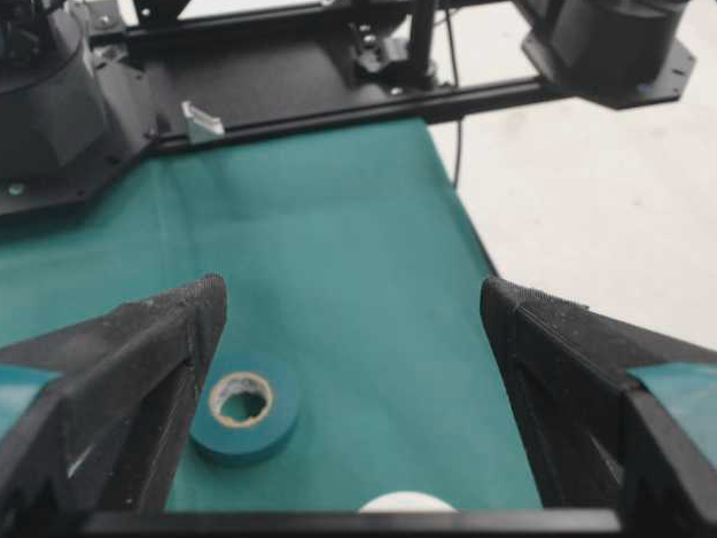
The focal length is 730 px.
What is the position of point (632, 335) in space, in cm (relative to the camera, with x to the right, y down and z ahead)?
(4.4, 1.1, 11.8)

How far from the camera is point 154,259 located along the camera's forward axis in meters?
0.543

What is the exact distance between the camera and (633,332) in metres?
0.120

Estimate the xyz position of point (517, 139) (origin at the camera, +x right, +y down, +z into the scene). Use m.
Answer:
(0.435, -0.354, 1.995)

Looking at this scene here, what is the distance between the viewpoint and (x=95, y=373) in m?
0.098

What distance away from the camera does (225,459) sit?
1.425 feet

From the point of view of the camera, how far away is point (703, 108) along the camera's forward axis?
83.43 inches

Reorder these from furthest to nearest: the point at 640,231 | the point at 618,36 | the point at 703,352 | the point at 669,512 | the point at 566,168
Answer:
1. the point at 566,168
2. the point at 640,231
3. the point at 618,36
4. the point at 703,352
5. the point at 669,512

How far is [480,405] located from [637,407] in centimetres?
38.9

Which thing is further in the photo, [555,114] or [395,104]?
[555,114]

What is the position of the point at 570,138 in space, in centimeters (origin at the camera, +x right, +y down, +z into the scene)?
(58.2, -35.9, 200.6)

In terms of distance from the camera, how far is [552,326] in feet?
0.406

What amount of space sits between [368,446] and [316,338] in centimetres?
8.8

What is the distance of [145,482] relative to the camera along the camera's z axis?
4.88 inches

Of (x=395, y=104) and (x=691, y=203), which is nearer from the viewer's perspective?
(x=395, y=104)

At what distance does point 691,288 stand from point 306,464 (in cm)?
146.5

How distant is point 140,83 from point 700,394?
2.071 feet

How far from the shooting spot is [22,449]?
8.7 cm

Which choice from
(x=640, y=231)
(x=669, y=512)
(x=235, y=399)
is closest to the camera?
(x=669, y=512)

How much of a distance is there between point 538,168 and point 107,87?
57.60 inches

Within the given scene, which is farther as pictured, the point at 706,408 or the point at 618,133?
the point at 618,133

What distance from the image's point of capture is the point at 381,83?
704 millimetres

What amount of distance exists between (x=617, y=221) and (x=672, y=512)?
1.824m
